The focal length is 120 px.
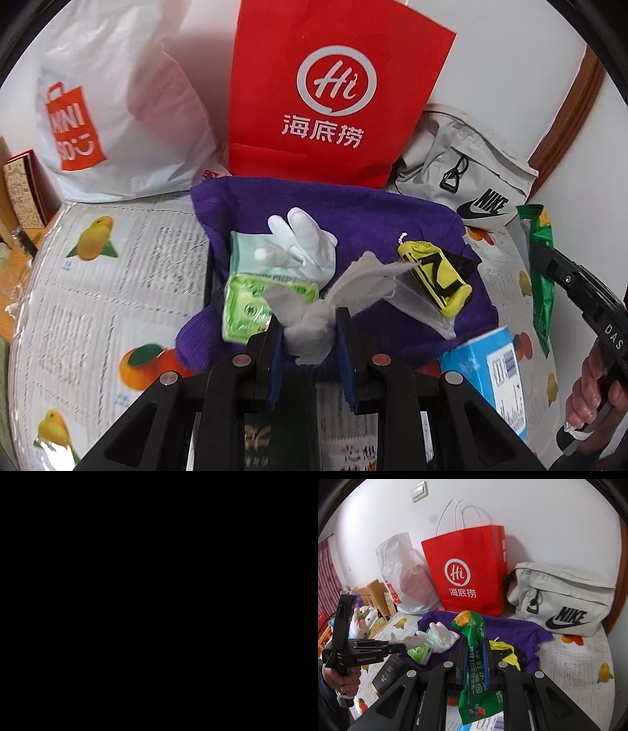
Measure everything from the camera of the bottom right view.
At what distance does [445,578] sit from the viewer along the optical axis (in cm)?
35.2

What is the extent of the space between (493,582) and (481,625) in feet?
0.664

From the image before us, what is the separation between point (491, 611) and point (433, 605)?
22.8 cm

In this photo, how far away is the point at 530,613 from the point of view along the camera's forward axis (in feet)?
0.957

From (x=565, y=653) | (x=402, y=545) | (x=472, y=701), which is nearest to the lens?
(x=472, y=701)

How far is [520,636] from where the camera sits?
28.5cm

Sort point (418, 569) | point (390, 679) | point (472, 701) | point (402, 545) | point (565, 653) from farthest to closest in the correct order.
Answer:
point (418, 569) → point (402, 545) → point (565, 653) → point (390, 679) → point (472, 701)

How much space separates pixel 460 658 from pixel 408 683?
0.132 feet

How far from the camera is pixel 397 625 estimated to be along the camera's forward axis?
433 millimetres

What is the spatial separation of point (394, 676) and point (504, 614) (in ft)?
1.195

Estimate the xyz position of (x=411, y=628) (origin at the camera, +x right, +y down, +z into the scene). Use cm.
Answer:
(-24.3, 6.6, 40.3)

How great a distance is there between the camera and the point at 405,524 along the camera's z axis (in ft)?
1.253

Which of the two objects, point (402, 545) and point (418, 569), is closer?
point (402, 545)

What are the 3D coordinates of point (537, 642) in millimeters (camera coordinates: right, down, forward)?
(157, 79, 265)

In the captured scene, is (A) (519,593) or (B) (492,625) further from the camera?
(B) (492,625)

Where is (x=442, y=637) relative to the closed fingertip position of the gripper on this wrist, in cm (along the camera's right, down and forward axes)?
(-8.7, 3.3, 17.1)

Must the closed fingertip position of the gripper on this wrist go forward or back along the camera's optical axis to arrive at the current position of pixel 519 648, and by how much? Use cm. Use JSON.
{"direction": "forward", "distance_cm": 13.3}

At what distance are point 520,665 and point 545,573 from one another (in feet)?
0.707

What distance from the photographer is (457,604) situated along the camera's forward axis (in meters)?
0.403

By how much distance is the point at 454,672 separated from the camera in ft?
0.227

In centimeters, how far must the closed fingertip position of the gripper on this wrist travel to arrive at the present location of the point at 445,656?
19.7

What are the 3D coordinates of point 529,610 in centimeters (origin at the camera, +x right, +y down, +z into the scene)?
(14.1, -0.2, 29.0)

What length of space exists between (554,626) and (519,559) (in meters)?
0.234

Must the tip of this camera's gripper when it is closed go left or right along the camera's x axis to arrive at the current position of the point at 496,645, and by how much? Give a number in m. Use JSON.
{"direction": "right", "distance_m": 0.048}

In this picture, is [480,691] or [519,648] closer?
[480,691]

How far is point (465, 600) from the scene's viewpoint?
14.63 inches

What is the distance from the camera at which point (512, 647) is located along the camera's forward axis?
25.9cm
